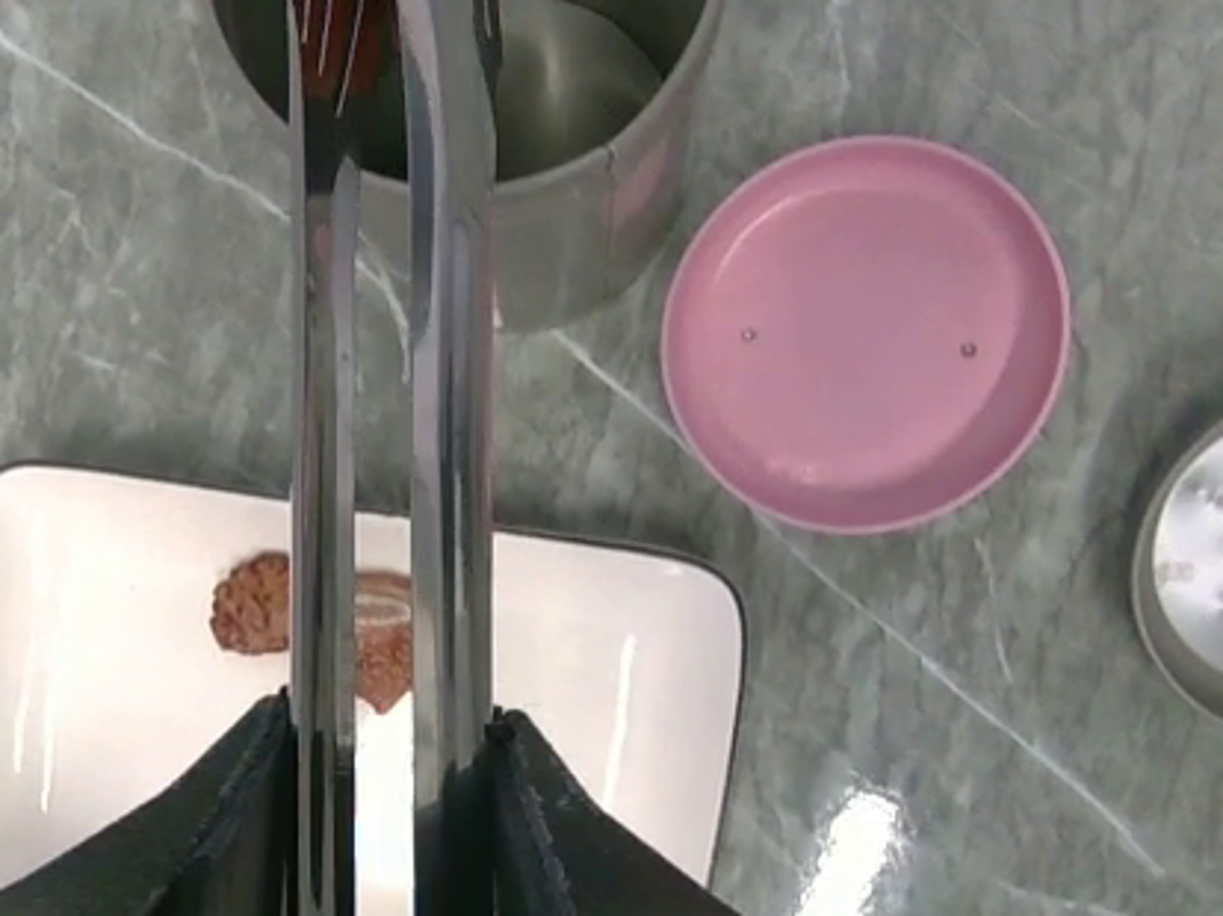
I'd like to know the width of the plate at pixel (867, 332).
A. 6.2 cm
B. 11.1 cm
B. 11.1 cm

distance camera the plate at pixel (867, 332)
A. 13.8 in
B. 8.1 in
A. 13.8 in

